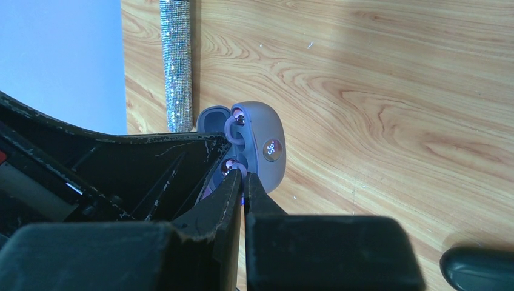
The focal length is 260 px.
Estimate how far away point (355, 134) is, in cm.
25.0
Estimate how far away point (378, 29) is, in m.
0.216
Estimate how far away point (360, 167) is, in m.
0.254
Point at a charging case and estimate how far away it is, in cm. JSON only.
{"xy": [261, 154], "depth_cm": 16.2}
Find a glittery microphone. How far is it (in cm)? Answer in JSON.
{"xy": [176, 25], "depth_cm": 34.1}
